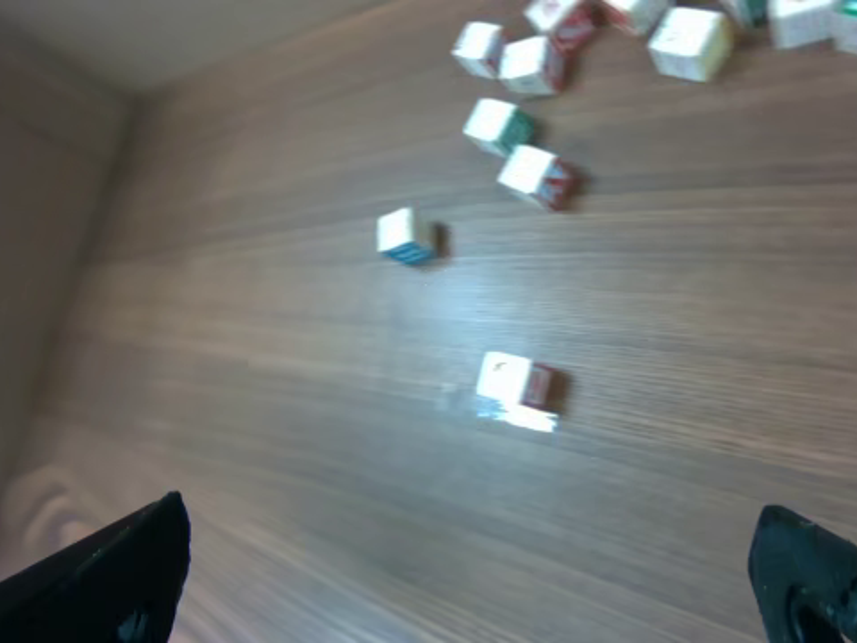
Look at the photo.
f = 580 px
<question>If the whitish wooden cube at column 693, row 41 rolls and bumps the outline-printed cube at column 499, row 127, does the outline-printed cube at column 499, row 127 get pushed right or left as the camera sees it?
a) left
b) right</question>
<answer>a</answer>
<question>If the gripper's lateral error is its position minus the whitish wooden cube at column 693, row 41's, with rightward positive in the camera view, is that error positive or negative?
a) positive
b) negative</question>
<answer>b</answer>
